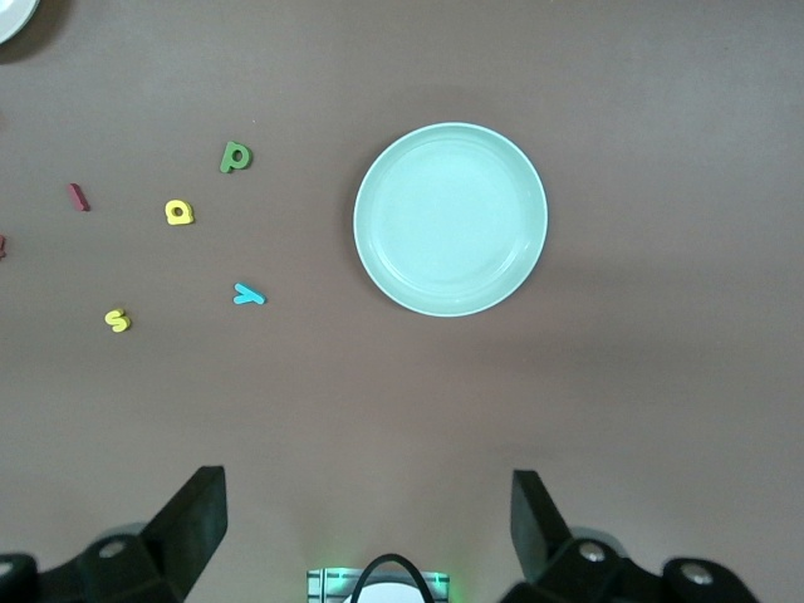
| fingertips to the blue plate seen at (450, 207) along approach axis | 0.364 m. |
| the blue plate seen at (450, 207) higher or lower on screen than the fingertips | Higher. |
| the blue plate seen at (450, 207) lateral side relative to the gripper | Right. |
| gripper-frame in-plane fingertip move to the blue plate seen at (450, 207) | Right: 0.062 m, up: 0.119 m. |
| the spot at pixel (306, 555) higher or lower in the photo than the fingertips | Lower. |
